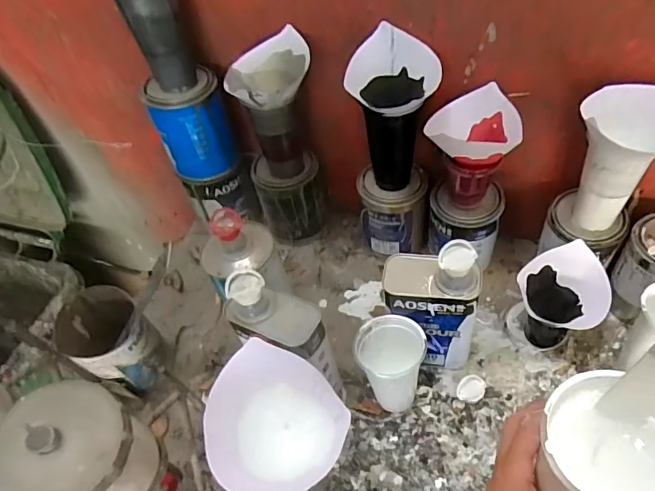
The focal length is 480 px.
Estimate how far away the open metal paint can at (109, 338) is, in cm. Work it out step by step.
Edge pixels: (64, 305), (163, 368)
Physical size: about 16.1 cm
Apparent size = sqrt((163 - 64)^2 + (368 - 305)^2) = 117 px
Depth = focal length * physical size / apparent size = 480 * 16.1 / 117 = 66.1 cm
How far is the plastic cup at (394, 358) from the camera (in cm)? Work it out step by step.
Edge pixels: (390, 314), (391, 413)
Physical size: about 13.1 cm
Apparent size = sqrt((391 - 390)^2 + (413 - 314)^2) = 99 px
Depth = focal length * physical size / apparent size = 480 * 13.1 / 99 = 63.5 cm
